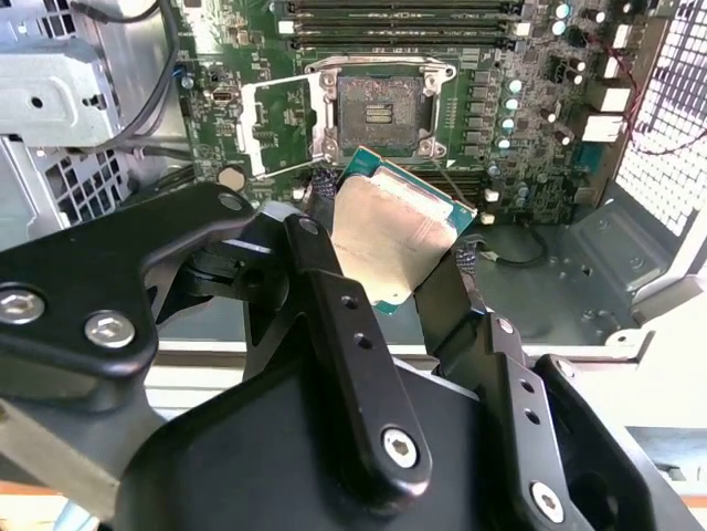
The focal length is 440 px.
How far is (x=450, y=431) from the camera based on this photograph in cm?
7.9

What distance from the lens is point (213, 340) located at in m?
0.24

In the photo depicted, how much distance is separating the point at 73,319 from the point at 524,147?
0.33 m

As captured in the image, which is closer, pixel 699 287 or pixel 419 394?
pixel 419 394

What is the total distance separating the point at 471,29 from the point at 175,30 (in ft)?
0.62

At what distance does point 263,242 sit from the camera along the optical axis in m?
0.10

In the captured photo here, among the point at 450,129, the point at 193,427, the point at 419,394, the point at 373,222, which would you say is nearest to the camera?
the point at 193,427

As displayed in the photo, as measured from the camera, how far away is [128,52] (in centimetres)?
30.8

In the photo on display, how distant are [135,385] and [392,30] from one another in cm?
28.2

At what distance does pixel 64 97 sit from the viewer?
0.23m

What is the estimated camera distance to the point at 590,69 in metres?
0.29

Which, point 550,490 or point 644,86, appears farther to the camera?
point 644,86

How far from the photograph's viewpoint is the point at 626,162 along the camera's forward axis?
0.940ft

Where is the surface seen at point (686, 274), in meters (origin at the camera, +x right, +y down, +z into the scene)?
(0.176, 0.006, 0.227)

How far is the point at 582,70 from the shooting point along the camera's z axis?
292mm

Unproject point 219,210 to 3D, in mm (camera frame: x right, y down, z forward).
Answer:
(-29, -12, 97)

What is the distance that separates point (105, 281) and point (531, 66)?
0.31 m

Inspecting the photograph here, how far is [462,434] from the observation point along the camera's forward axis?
8.0cm

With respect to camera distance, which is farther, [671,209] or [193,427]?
[671,209]

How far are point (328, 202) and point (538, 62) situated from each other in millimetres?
239

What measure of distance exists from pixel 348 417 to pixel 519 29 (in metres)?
0.28

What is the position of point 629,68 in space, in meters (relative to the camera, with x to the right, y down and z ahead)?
(0.179, -0.126, 0.279)

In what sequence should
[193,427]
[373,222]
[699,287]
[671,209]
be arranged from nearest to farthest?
[193,427]
[373,222]
[699,287]
[671,209]
